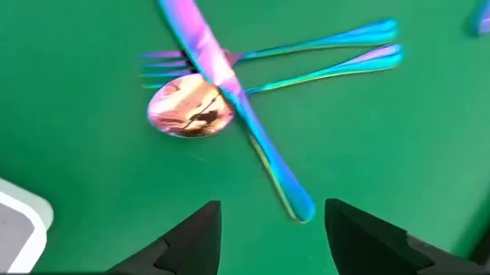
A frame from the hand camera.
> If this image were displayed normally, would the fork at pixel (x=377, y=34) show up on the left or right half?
right
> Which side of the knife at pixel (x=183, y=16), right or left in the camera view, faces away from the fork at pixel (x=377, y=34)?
left
